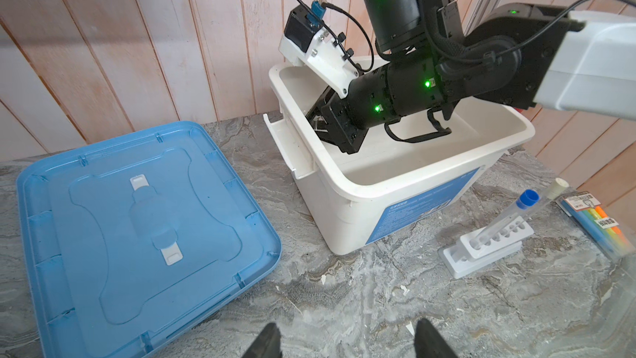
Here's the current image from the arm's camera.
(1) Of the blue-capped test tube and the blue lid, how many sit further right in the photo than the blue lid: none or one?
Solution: one
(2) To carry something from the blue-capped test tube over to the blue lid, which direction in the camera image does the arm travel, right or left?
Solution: left
